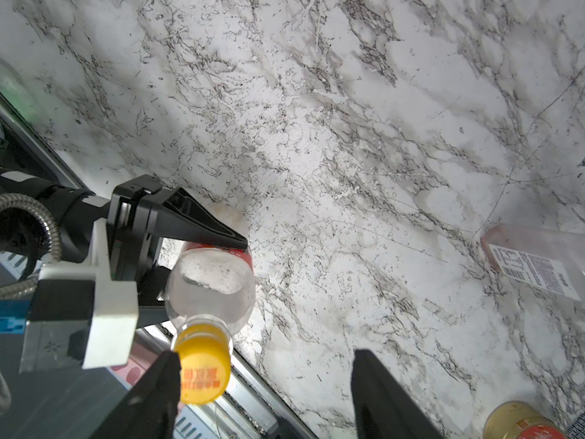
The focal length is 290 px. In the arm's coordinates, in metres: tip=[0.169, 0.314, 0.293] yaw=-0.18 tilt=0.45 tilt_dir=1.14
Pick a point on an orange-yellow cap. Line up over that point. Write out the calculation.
Orange-yellow cap: pixel (202, 343)
Where the gripper would land: (252, 272)
Gap right in the image ~ -0.028 m
Gap up in the image ~ -0.014 m
Image right, in the arm's axes = (cos(yaw), sin(yaw)) = (cos(-0.18), sin(-0.18)) = (0.984, -0.179)
Image up, in the arm's axes = (-sin(yaw), cos(yaw)) = (0.179, 0.984)
Move = gap right * image right + gap up * image up = -0.028 * (0.984, -0.179) + (-0.014) * (0.179, 0.984) = (-0.030, -0.009) m
Target = tip + move = (0.169, 0.314) + (-0.030, -0.009) = (0.139, 0.305) m
Length of the move = sqrt((-0.030)**2 + (-0.009)**2) = 0.031 m
Lined up to begin with (within 0.02 m)? 0.031 >= 0.02, so no
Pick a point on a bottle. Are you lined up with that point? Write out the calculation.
Bottle: pixel (213, 273)
Where the gripper would land: (252, 272)
Gap right in the image ~ -0.028 m
Gap up in the image ~ 0.002 m
Image right, in the arm's axes = (cos(yaw), sin(yaw)) = (cos(-0.18), sin(-0.18)) = (0.984, -0.179)
Image up, in the arm's axes = (-sin(yaw), cos(yaw)) = (0.179, 0.984)
Move = gap right * image right + gap up * image up = -0.028 * (0.984, -0.179) + 0.002 * (0.179, 0.984) = (-0.027, 0.007) m
Target = tip + move = (0.169, 0.314) + (-0.027, 0.007) = (0.142, 0.321) m
Length of the move = sqrt((-0.027)**2 + 0.007**2) = 0.028 m
Lined up (within 0.02 m)? 0.028 >= 0.02, so no
